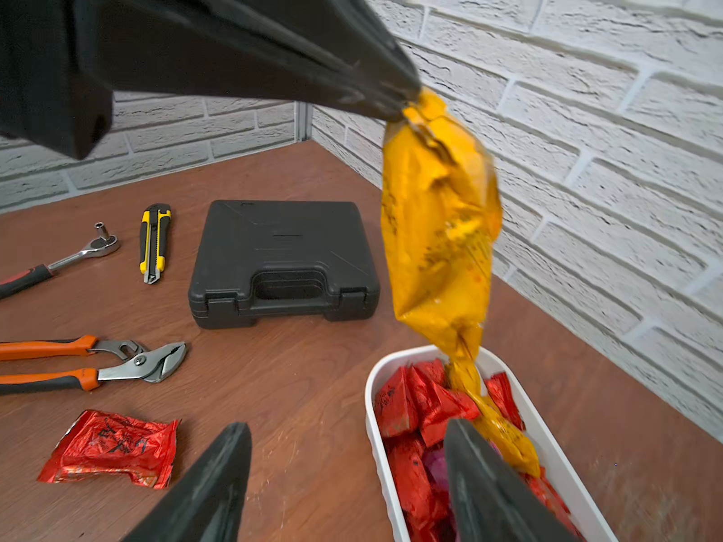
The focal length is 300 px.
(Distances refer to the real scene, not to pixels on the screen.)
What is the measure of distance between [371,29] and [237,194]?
541 millimetres

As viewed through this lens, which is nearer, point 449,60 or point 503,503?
point 503,503

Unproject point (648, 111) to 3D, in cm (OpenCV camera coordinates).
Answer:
(30.9, -16.1, 33.7)

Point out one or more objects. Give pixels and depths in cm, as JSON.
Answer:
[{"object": "pliers", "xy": [88, 379], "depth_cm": 30.1}, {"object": "table", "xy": [306, 375], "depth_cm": 35.8}, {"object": "storage box", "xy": [371, 390], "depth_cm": 29.8}, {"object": "yellow tea bag", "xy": [440, 225], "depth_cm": 9.9}]

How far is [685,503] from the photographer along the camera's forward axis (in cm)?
33.8

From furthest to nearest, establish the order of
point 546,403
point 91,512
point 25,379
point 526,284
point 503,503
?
point 526,284 > point 546,403 > point 25,379 > point 91,512 > point 503,503

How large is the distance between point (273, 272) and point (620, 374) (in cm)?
48.8

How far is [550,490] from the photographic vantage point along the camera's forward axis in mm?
264

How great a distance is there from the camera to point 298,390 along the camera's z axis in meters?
0.344

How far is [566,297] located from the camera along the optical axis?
1.549 feet

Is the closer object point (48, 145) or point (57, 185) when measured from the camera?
point (48, 145)

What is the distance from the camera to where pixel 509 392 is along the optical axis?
32.8 cm

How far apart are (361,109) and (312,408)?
1.015 feet

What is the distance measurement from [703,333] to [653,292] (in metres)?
0.062

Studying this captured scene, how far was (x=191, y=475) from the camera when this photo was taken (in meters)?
0.070

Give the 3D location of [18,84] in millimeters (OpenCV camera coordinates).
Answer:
(-77, -39, 64)

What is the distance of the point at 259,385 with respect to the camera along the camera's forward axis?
13.45 inches

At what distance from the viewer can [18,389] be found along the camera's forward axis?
28.8cm
